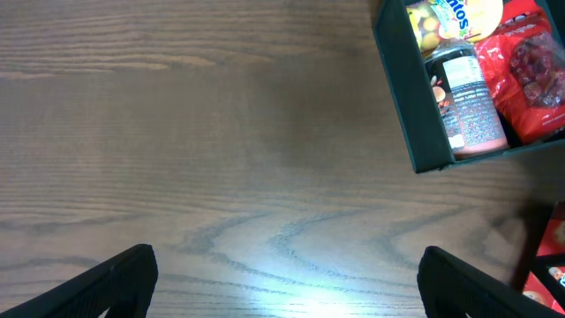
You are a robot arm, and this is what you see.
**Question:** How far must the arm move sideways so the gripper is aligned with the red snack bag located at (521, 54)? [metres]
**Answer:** It comes to 0.23 metres right.

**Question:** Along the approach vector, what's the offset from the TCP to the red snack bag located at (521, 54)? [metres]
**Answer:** 0.22 metres ahead.

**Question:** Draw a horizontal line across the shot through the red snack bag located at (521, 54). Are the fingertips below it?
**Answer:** Yes.

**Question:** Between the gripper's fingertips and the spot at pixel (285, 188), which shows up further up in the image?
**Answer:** The spot at pixel (285, 188) is further up in the image.

